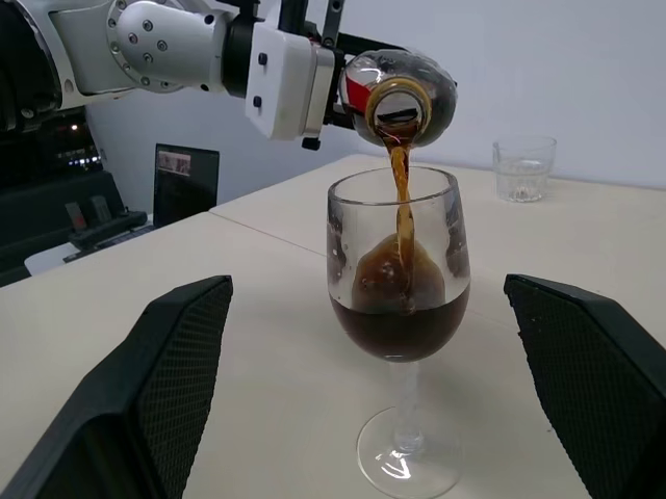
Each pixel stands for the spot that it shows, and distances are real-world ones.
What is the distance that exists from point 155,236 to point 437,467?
0.574 meters

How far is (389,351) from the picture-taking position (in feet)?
0.654

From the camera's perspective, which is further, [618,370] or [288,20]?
[288,20]

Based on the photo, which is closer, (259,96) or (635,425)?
(635,425)

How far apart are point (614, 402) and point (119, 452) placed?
3.01 inches

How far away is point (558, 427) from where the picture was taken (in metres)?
0.082

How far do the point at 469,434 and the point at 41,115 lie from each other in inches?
12.86

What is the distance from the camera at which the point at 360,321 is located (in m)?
0.196

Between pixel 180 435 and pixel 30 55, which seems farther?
pixel 30 55

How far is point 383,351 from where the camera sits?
201 mm

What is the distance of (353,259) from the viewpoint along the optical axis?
7.47 inches

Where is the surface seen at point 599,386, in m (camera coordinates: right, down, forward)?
(0.046, 0.024, 0.068)

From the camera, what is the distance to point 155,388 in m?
0.062

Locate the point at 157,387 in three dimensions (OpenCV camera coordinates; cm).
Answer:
(-2.6, 2.2, 6.3)

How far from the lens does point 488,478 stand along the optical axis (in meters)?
0.241

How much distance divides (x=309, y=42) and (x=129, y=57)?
118 millimetres

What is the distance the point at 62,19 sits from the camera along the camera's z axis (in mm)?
225

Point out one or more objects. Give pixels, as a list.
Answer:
- short clear tumbler (524,167)
- wine glass (400,333)
- bottle (402,97)
